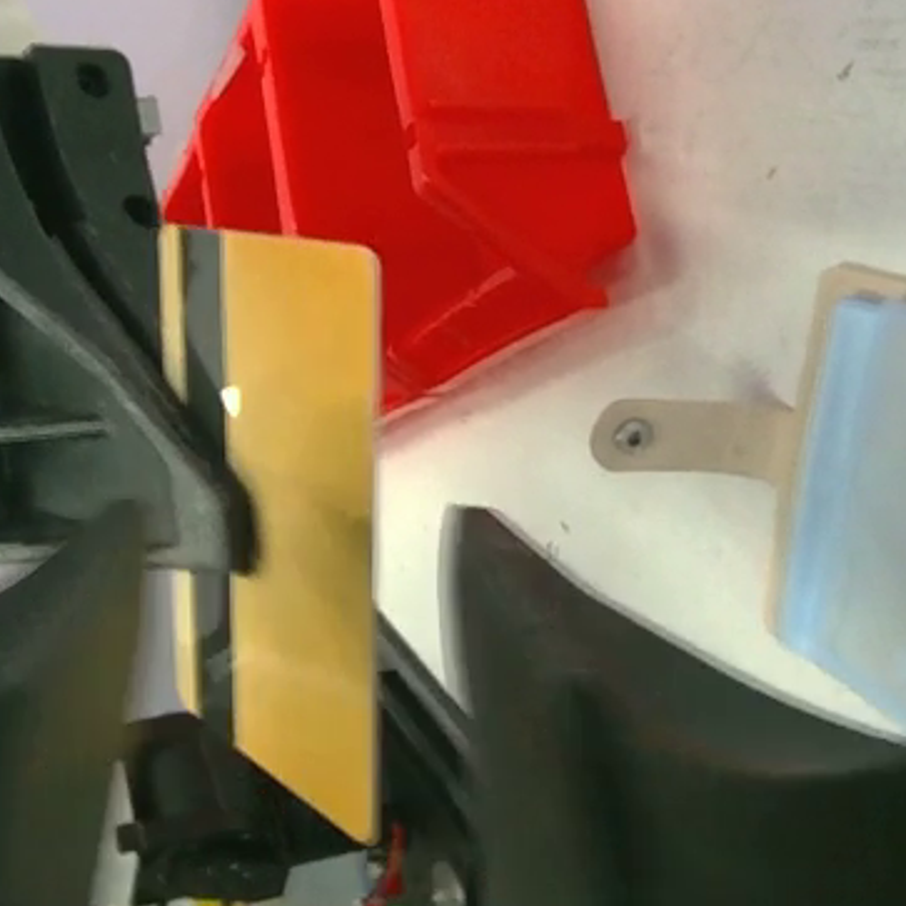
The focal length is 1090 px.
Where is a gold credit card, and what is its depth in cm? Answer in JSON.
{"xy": [263, 295], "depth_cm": 16.0}
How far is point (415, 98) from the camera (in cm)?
32.1
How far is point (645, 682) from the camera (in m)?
0.082
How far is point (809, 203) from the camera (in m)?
0.280
